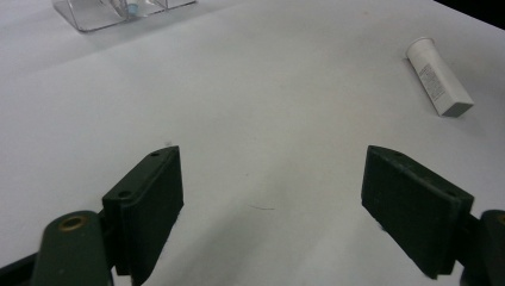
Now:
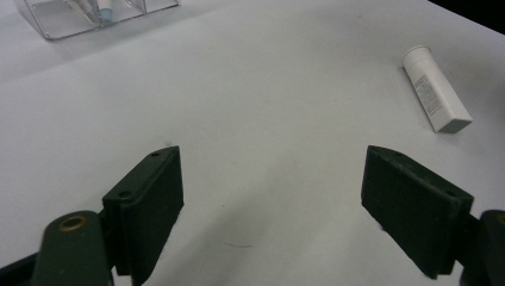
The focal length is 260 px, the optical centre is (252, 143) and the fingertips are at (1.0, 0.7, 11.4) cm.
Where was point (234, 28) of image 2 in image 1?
[247, 22]
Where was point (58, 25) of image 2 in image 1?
[90, 18]
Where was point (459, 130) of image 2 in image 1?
[461, 113]
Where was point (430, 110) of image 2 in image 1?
[434, 95]
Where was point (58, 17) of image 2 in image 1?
[90, 11]
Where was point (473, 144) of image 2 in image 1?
[475, 126]
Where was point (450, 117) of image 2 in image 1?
[453, 101]
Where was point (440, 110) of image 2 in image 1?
[443, 95]
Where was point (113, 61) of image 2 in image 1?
[140, 50]
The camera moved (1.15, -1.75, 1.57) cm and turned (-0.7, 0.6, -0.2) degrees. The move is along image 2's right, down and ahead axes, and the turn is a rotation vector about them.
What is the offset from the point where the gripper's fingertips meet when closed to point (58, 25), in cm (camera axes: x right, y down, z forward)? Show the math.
In image 1: (90, 18)
Lens distortion: small
Corrected for the turn = (90, 18) rotated by (0.7, -0.6, 0.2) degrees = (86, 13)
Parallax in x = 86 - 58 = 28 px
Pixels from centre = 86 - 252 = -166 px
Depth = (focal length · move right - pixels from centre · move ahead) / parallax = (260 · 1.15 - (-166) · 1.57) / 28 = (299 - (-260.62)) / 28 = 559.62 / 28 = 20.0 cm
Right of the camera ≈ -15.1 cm
Down from the camera ≈ -9.2 cm
Offset = (right, down, depth) - fingertips = (-15.1, -9.2, 20.0) - (1.0, 0.7, 11.4) = (-16.1, -9.9, 8.6) cm
Between the fingers? no
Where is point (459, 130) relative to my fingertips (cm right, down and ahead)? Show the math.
In image 1: (461, 113)
Lens distortion: small
Corrected for the turn = (461, 113) rotated by (0.7, -0.6, 0.2) degrees = (457, 111)
Parallax in y = 111 - 130 = -19 px
Pixels from centre = 111 - 143 = -32 px
Depth = (focal length · move down - pixels from centre · move ahead) / parallax = (260 · (-1.75) - (-32) · 1.57) / (-19) = (-455 - (-50.24)) / (-19) = -404.76 / (-19) = 21.3 cm
Right of the camera ≈ 17.2 cm
Down from the camera ≈ -1.1 cm
Offset = (right, down, depth) - fingertips = (17.2, -1.1, 21.3) - (1.0, 0.7, 11.4) = (16.2, -1.8, 9.9) cm
Between the fingers? no
